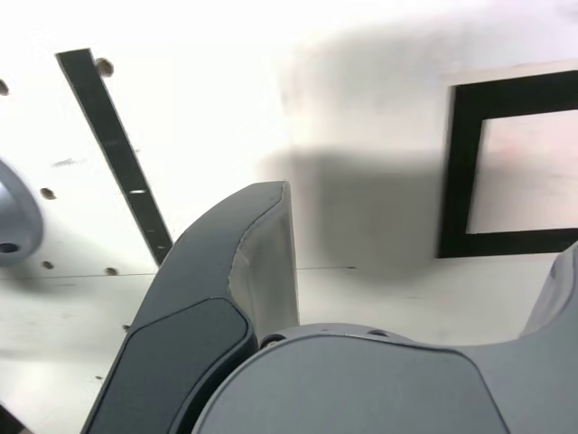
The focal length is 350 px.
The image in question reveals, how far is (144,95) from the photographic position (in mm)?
183

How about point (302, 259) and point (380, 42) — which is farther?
point (302, 259)

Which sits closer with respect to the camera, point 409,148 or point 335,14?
point 335,14

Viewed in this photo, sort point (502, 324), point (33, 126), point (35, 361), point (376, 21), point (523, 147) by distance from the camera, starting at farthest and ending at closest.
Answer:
point (35, 361)
point (502, 324)
point (33, 126)
point (523, 147)
point (376, 21)

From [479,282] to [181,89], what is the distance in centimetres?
21.6

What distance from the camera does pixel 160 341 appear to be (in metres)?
0.067

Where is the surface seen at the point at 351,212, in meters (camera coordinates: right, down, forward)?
(0.039, -0.003, 0.210)

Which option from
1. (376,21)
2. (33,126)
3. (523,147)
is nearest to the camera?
(376,21)

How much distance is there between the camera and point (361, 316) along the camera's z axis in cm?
26.0

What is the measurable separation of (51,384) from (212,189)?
1.077 feet

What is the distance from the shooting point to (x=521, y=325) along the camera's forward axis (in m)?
0.247

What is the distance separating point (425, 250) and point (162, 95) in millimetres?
177

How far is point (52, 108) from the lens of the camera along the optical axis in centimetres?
19.3

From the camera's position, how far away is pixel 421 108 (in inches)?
6.75

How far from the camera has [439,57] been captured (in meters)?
0.158

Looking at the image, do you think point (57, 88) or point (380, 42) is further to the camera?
point (57, 88)

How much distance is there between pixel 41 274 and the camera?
273 mm

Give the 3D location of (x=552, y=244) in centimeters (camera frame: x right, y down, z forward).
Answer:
(15.8, 1.6, 20.7)

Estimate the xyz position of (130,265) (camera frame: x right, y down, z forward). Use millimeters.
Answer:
(-113, 35, 256)

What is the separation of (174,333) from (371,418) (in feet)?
0.129

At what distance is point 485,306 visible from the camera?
9.48 inches

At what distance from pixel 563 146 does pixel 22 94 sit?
0.284 metres

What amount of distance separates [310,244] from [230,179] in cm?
6.5
